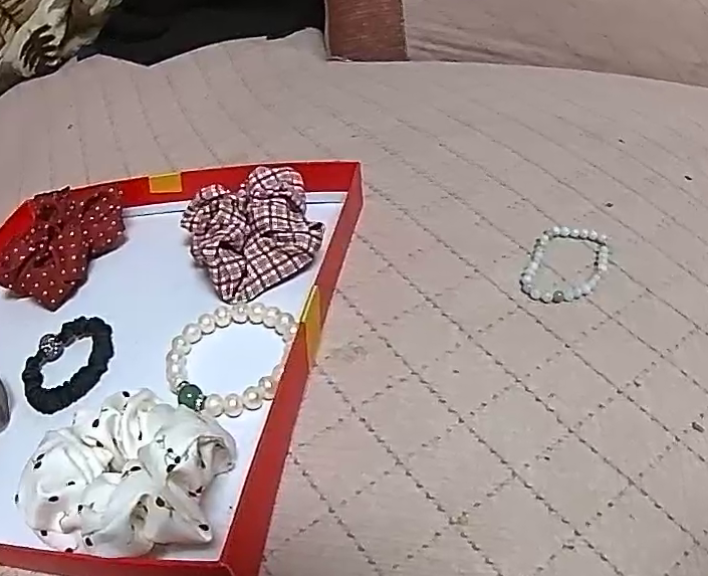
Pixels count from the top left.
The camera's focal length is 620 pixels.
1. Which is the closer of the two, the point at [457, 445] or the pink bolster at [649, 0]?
point at [457, 445]
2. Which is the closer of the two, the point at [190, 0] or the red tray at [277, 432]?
red tray at [277, 432]
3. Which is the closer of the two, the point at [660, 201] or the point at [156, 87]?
point at [660, 201]
